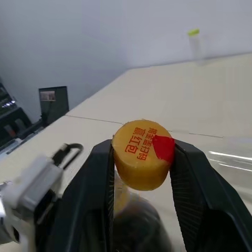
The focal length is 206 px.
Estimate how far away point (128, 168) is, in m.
0.084
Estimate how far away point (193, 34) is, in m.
0.588
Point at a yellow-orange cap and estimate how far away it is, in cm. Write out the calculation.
Location: (141, 154)
Endpoints: (143, 120), (143, 190)
Size in pixels = 190 - 120 = 70 px
Physical size ~ 3.2 cm
Distance from the camera = focal length * physical size / size in pixels = 206 * 3.2 / 70 = 9.4 cm
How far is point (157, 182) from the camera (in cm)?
8.8
